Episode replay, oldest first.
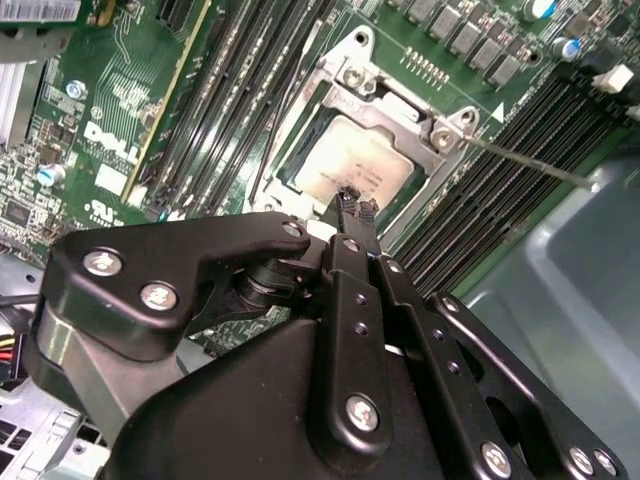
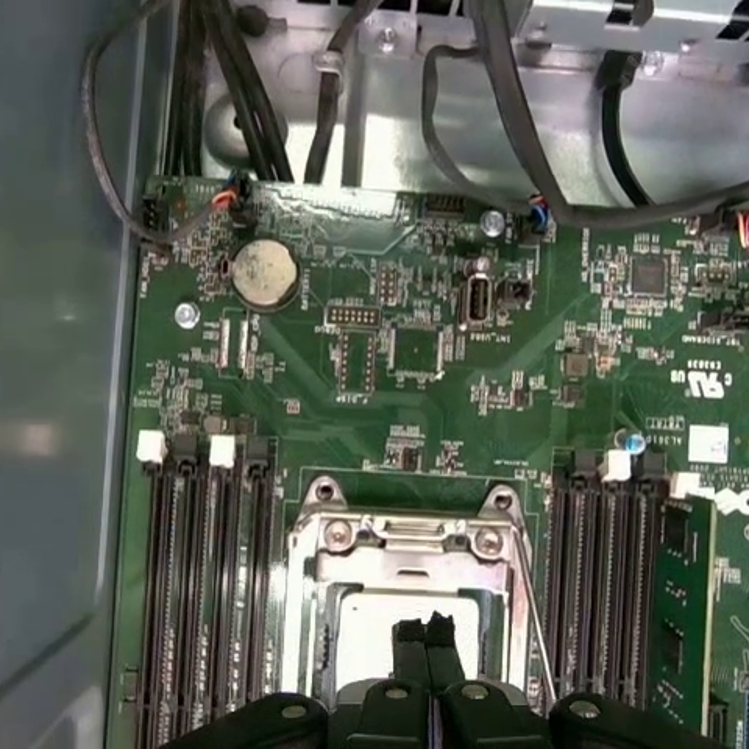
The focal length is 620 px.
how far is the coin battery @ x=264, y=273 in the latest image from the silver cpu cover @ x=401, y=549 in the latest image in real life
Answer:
around 3.7 in
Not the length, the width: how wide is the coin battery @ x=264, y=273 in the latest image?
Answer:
around 0.8 in
